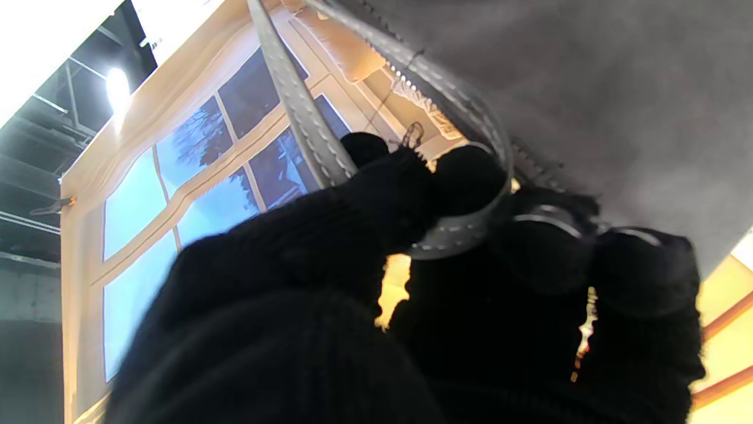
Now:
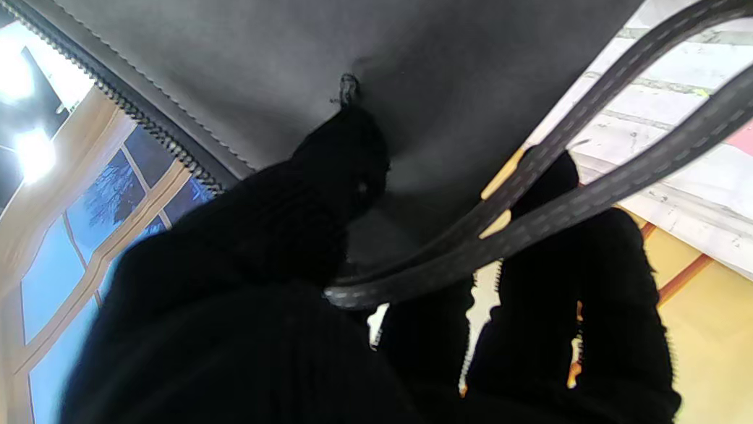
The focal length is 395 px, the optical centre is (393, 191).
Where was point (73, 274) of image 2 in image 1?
[155, 206]
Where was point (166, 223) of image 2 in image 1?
[249, 177]
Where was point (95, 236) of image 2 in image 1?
[180, 174]
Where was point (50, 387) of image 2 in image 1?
[122, 305]
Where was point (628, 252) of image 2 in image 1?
moved
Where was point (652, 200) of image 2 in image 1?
out of view
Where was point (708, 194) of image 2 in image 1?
out of view
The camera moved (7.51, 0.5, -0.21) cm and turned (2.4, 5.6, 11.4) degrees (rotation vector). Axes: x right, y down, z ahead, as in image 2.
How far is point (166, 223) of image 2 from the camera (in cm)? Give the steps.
Match in image 1: (249, 177)
Lens distortion: small
Corrected for the turn = (249, 177) rotated by (-2.4, -5.6, -11.4) degrees = (205, 227)
Disparity in x = 205 - 166 = 39 px
Pixels from centre = 205 - 393 = -188 px
Depth = (focal length · move right - pixels from centre · move ahead) / disparity = (395 · 7.51 - (-188) · (-0.21)) / 39 = (2966.45 - 39.48) / 39 = 2926.97 / 39 = 75.1 cm
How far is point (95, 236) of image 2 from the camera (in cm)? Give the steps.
Match in image 1: (180, 174)
Lens distortion: small
Corrected for the turn = (180, 174) rotated by (-2.4, -5.6, -11.4) degrees = (130, 239)
Disparity in x = 130 - 95 = 35 px
Pixels from centre = 130 - 393 = -263 px
Depth = (focal length · move right - pixels from centre · move ahead) / disparity = (395 · 7.51 - (-263) · (-0.21)) / 35 = (2966.45 - 55.23) / 35 = 2911.22 / 35 = 83.2 cm
